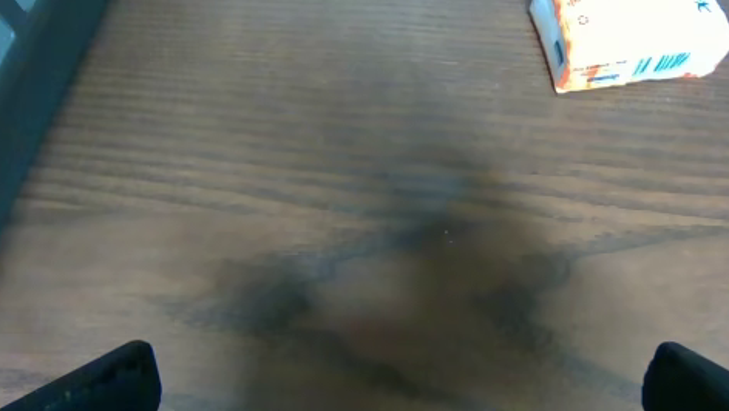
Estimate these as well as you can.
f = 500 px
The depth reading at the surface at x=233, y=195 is 212 mm.
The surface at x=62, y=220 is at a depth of 213 mm.
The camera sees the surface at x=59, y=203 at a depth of 216 mm.
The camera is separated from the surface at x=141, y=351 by 95 mm.
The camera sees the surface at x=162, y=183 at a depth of 216 mm.
